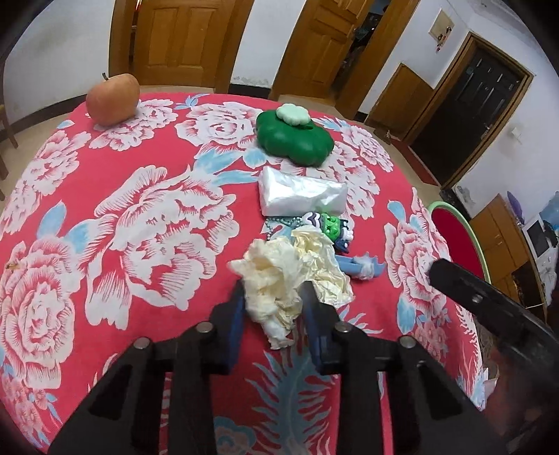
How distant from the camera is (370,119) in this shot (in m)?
2.032

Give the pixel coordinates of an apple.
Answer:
(112, 100)

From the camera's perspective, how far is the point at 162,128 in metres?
0.197

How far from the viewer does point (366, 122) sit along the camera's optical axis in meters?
2.065

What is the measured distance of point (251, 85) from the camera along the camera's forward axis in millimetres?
1444

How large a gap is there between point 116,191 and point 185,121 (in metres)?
0.126

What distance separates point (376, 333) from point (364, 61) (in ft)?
7.865

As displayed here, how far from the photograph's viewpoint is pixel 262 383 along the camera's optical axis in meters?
0.099

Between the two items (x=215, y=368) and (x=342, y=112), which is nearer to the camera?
(x=215, y=368)

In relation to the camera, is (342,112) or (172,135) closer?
(172,135)

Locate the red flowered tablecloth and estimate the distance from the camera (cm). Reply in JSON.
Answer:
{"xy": [147, 210], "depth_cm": 13.8}

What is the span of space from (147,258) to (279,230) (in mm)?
98

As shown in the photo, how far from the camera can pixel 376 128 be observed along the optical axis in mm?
2110

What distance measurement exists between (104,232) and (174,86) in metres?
1.918

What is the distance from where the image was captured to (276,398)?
3.77 inches

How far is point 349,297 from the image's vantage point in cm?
12.6

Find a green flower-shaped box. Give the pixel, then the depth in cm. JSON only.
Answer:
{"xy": [293, 138], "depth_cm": 20.7}

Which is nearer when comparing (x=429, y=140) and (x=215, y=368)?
(x=215, y=368)

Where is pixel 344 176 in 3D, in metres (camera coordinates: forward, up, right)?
(0.238, 0.064, 0.079)

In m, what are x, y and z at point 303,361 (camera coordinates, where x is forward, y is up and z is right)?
(0.113, -0.079, 0.016)

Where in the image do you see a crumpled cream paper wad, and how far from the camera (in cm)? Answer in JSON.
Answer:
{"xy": [290, 277], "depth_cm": 11.2}

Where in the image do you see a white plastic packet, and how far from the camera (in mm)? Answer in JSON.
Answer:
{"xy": [300, 193], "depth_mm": 159}
